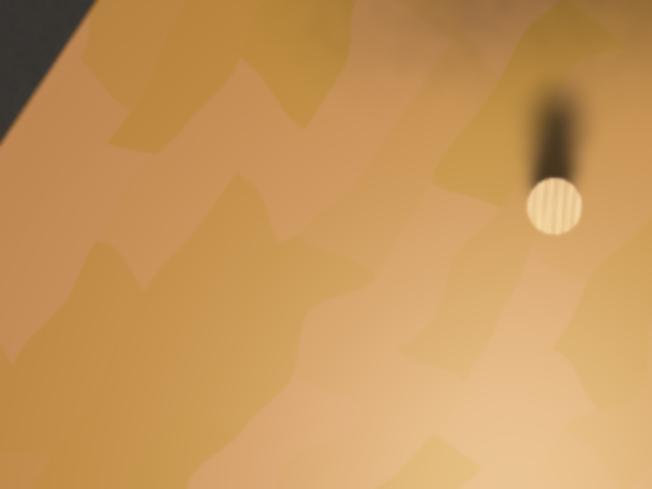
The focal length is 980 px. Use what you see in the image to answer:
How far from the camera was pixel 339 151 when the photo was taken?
1.362 ft

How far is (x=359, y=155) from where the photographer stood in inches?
16.28

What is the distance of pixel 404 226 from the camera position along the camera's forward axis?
41.2 cm

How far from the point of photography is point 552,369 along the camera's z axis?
0.402 metres

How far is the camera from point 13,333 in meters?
0.449

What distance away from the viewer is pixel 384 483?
0.421 m

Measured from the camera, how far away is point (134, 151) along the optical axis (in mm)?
433

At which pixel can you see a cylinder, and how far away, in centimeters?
(554, 206), 31.6 centimeters
